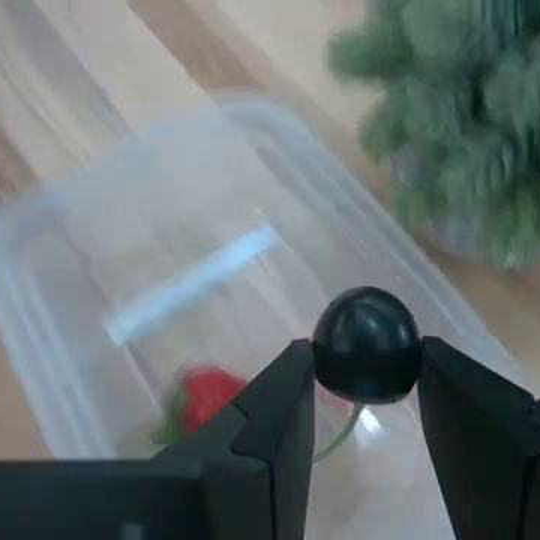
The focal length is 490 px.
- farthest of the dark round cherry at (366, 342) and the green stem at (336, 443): the green stem
